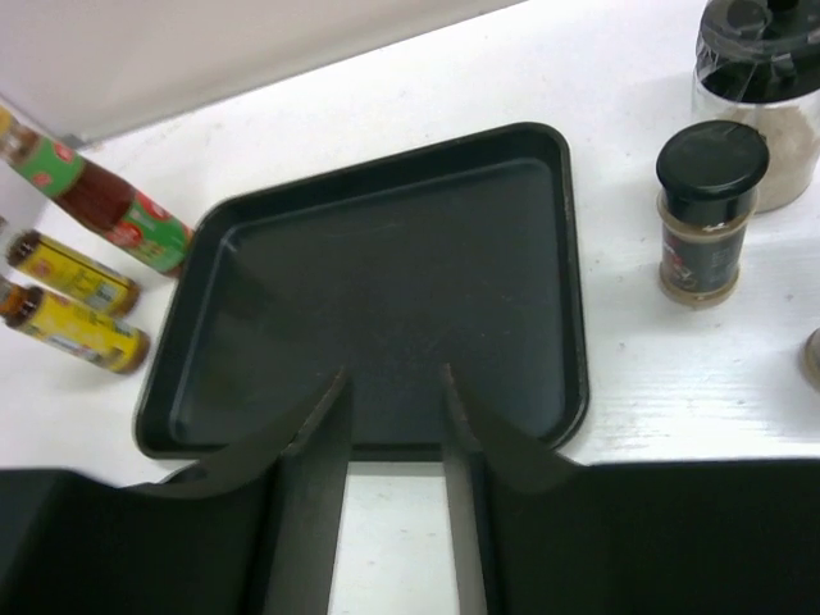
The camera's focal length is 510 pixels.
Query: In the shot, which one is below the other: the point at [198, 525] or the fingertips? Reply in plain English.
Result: The point at [198, 525] appears below the fingertips in the shot.
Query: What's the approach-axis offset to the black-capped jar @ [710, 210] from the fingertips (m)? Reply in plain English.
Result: Along the gripper's pointing direction, the black-capped jar @ [710, 210] lies ahead of the fingertips by 0.085 m.
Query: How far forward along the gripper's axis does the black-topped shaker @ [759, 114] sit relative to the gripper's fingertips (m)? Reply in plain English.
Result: The approach-axis offset between the TCP and the black-topped shaker @ [759, 114] is 0.136 m.
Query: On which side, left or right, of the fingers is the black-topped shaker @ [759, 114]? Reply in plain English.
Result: In the photo, the black-topped shaker @ [759, 114] is found to the right of the gripper.
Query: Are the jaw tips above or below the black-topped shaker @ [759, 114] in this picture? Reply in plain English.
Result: The jaw tips appear below the black-topped shaker @ [759, 114] in the picture.
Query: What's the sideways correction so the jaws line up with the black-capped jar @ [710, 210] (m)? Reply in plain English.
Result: To be in line with the black-capped jar @ [710, 210], the fingertips should slide 0.131 m to the right.
